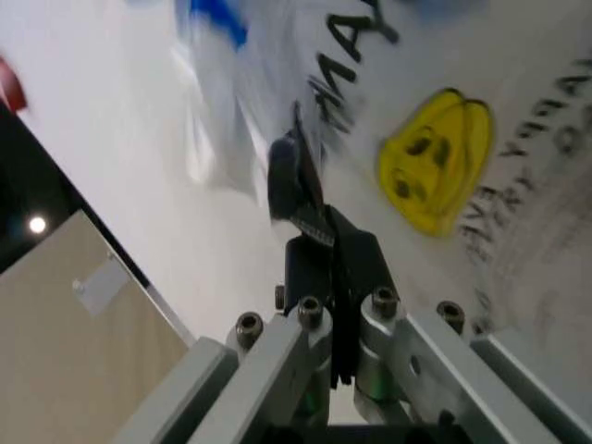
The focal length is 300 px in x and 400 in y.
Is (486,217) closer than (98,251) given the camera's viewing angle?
Yes

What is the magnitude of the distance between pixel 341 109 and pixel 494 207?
5.89 inches

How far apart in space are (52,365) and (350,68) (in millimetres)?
2248

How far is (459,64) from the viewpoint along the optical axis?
22.5 centimetres

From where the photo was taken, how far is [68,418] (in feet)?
5.60

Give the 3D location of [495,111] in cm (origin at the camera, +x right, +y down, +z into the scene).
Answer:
(15.1, -6.3, 22.3)

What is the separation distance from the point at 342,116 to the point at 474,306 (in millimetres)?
194

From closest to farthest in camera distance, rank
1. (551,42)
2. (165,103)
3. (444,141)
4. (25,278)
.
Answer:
(551,42), (444,141), (165,103), (25,278)

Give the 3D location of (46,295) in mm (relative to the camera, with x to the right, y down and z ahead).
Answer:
(-1589, 350, 1915)

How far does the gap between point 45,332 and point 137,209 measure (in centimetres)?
170.0

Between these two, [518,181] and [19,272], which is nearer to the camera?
[518,181]

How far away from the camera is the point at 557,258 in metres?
0.24

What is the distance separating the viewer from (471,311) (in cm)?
29.9

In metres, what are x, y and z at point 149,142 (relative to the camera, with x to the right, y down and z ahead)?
(-0.264, -0.111, 0.549)

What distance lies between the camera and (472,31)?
21.3 cm

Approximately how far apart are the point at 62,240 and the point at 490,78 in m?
2.56

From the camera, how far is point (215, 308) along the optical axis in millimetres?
680

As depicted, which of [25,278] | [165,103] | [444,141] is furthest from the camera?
[25,278]

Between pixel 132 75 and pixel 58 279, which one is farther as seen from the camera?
pixel 58 279

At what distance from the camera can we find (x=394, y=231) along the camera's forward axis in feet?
1.04

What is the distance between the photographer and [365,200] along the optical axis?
0.32 m

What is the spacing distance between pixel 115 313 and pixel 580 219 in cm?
232.7

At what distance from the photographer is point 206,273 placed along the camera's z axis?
2.067 ft
